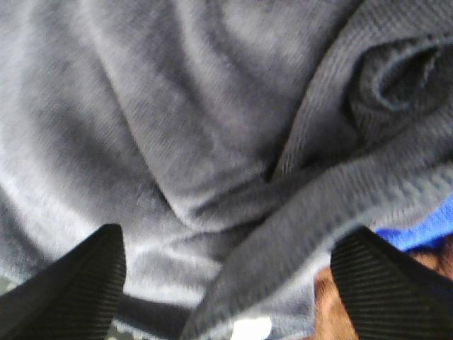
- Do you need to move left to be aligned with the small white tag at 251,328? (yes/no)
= no
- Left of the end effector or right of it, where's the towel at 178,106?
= left
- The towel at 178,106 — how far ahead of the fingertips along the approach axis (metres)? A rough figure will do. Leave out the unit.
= 0.02
